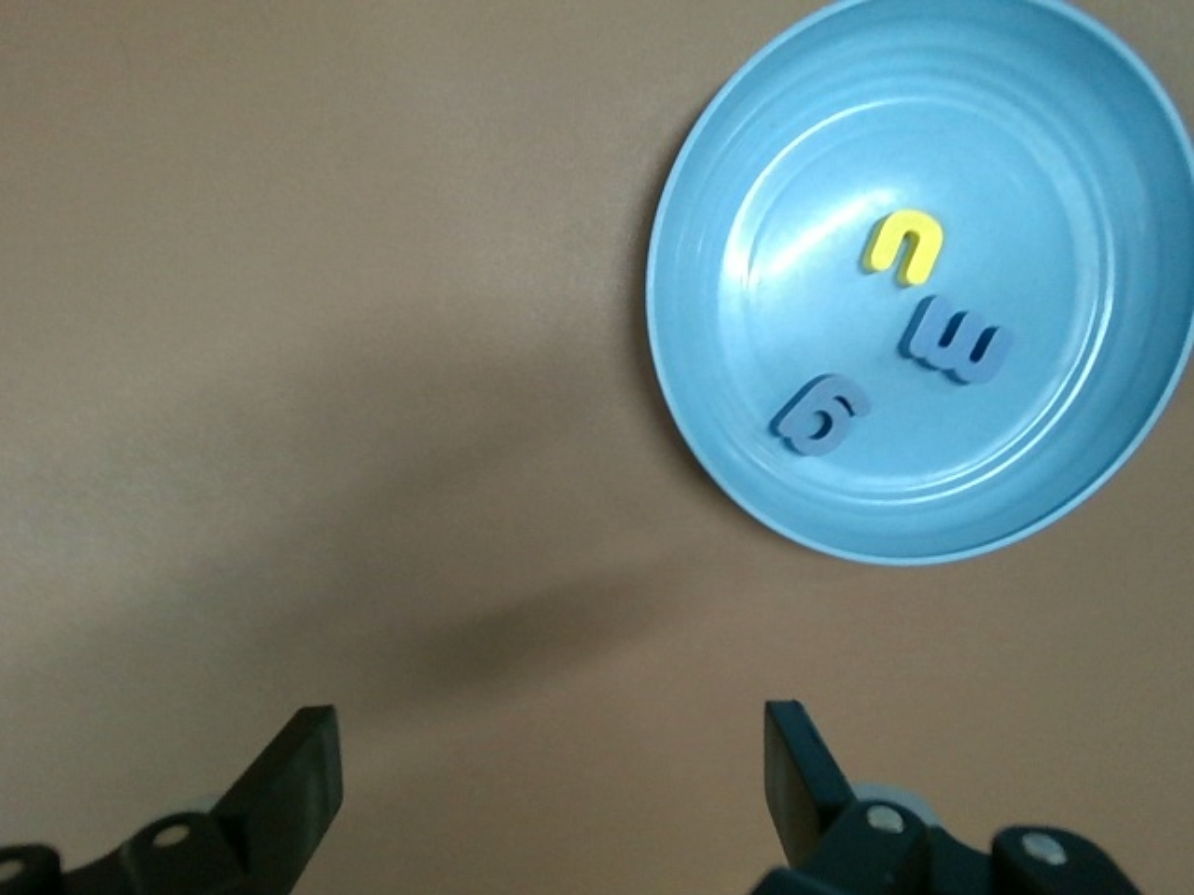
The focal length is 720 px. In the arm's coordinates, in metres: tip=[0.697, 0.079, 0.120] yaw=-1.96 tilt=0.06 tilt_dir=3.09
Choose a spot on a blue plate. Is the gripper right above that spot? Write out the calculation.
Blue plate: pixel (905, 401)
Going straight down, the gripper lands at: (564, 548)
Error right in the image: about 0.133 m
Error up in the image: about 0.056 m
Image right, in the arm's axes = (cos(yaw), sin(yaw)) = (cos(-1.96), sin(-1.96)) = (-0.379, -0.925)
Image up, in the arm's axes = (-sin(yaw), cos(yaw)) = (0.925, -0.379)
Move = error right * image right + error up * image up = 0.133 * (-0.379, -0.925) + 0.056 * (0.925, -0.379) = (0.001, -0.144) m
Target = tip + move = (0.697, 0.079) + (0.001, -0.144) = (0.698, -0.065) m
Distance to move = sqrt(0.001^2 + (-0.144)^2) = 0.144 m
Lined up (within 0.02 m)? 0.144 >= 0.02, so no
